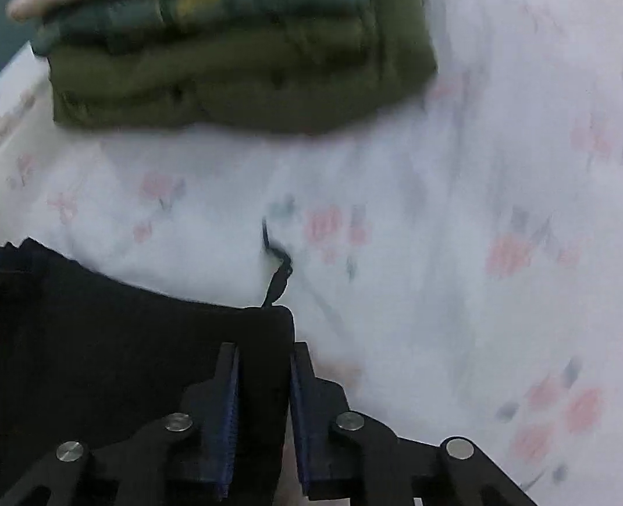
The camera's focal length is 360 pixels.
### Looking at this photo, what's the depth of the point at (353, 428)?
approx. 7.6 cm

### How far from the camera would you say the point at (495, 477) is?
approx. 5.9 cm

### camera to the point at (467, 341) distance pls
approx. 12.4 cm

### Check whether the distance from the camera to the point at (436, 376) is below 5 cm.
no

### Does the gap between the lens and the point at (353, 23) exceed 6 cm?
yes

